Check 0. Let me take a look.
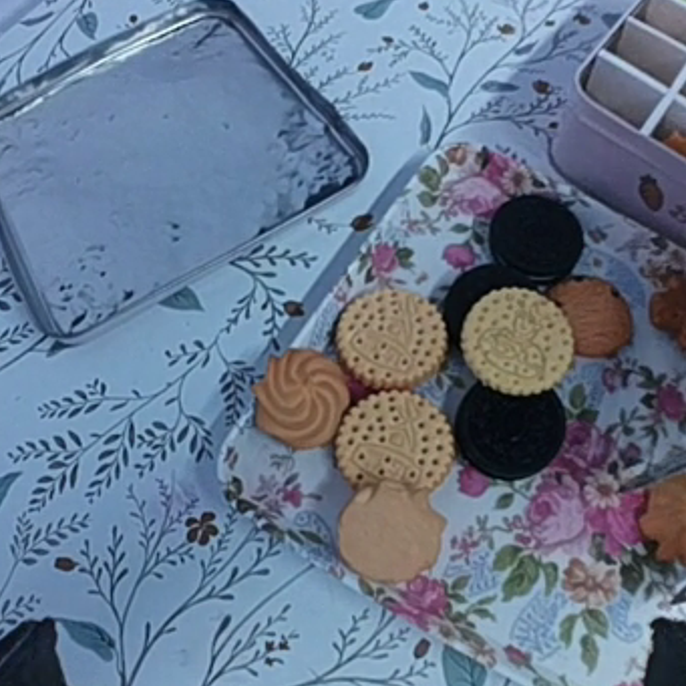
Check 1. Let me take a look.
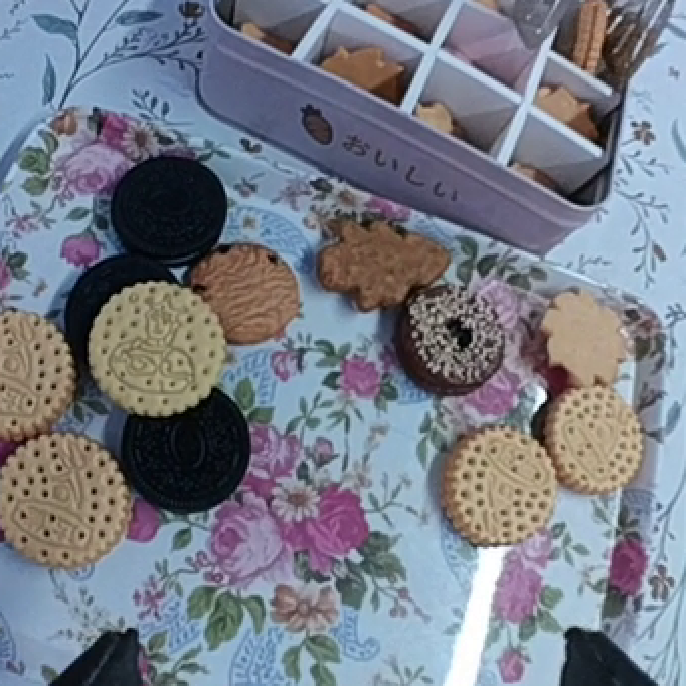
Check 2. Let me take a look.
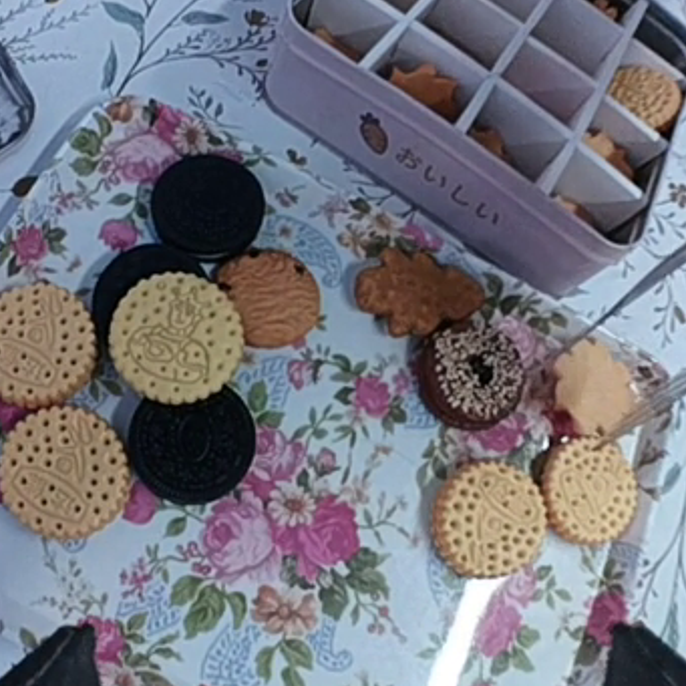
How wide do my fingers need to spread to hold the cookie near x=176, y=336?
48 mm
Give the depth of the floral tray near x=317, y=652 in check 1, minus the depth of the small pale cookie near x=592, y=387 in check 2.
-57 mm
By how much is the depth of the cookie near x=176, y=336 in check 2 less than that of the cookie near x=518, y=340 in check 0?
44 mm
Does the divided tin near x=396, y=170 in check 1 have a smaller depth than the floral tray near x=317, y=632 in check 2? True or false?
False
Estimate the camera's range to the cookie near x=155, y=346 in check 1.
229 mm
